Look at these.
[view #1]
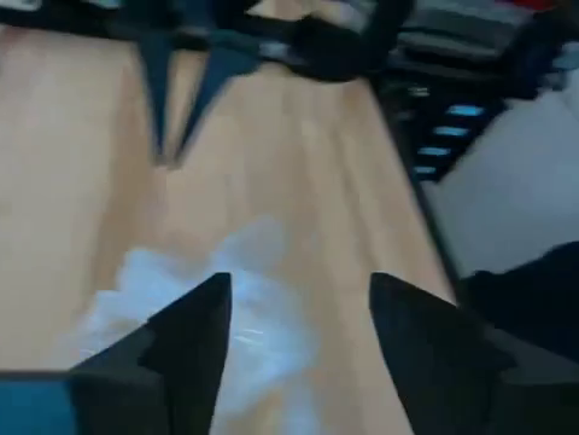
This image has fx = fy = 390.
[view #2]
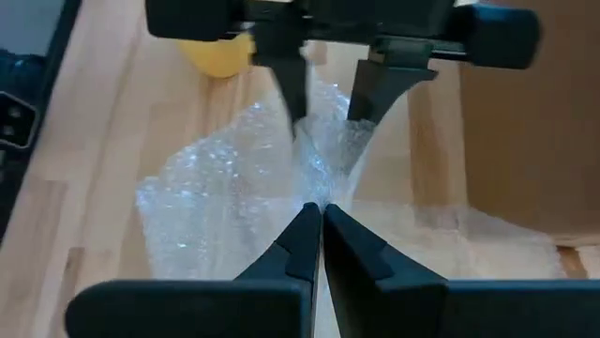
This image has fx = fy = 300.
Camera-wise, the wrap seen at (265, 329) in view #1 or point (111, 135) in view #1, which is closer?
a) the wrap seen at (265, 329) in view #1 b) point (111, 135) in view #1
a)
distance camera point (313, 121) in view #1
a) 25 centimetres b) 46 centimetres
b)
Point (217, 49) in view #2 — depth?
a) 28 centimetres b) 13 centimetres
a)
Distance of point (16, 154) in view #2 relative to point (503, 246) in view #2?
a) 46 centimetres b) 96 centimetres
a)
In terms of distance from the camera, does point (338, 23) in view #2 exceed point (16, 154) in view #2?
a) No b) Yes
a)
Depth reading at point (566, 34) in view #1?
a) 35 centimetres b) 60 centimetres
b)
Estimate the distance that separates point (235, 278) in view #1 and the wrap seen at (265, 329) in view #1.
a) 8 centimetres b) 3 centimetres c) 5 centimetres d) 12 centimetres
c)
